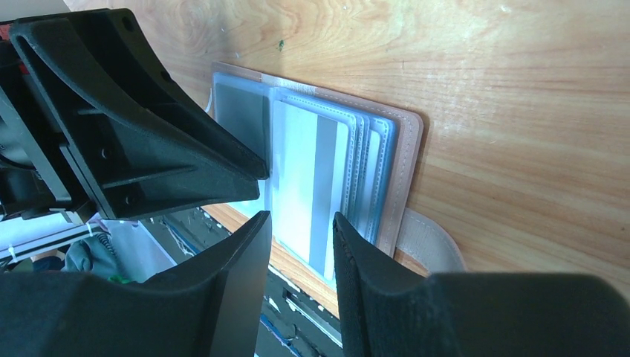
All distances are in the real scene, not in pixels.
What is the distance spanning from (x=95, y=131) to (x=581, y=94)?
0.197 metres

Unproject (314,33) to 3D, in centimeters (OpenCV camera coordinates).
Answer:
(0.1, -6.7, 15.1)

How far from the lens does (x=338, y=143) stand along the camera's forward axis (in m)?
0.152

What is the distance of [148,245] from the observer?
1.674 feet

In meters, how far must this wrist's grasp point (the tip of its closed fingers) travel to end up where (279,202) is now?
0.052

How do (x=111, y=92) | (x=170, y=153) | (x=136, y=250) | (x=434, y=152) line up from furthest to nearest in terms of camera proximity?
1. (x=136, y=250)
2. (x=170, y=153)
3. (x=111, y=92)
4. (x=434, y=152)

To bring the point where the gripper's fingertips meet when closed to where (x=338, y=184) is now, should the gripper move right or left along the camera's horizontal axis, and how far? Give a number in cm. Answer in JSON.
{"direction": "right", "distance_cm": 1.9}

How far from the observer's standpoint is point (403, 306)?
0.043 m

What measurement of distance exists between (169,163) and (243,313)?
10.7 cm

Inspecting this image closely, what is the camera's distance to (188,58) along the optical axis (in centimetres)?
24.7

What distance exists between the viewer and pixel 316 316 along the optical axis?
0.218m

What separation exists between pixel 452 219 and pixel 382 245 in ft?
0.124

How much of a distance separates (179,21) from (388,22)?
0.609ft

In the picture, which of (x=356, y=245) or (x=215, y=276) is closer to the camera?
(x=215, y=276)

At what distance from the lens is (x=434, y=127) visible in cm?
12.1

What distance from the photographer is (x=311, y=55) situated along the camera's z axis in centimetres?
15.6

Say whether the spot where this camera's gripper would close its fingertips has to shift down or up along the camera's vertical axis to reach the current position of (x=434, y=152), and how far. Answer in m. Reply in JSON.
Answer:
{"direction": "up", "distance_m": 0.029}

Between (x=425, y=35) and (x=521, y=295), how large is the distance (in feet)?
0.347

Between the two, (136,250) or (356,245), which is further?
(136,250)

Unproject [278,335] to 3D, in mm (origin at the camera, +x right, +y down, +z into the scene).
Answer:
(-27, 131, 262)

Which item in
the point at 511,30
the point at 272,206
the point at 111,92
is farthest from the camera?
the point at 272,206

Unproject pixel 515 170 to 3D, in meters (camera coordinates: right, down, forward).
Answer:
(0.068, -0.002, 0.105)

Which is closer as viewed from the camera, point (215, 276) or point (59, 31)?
point (215, 276)

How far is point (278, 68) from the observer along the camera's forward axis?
176 millimetres

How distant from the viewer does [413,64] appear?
121 mm

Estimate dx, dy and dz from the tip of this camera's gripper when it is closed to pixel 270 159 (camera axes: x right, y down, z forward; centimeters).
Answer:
(-1.9, -3.0, 4.7)

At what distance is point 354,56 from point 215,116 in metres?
0.130
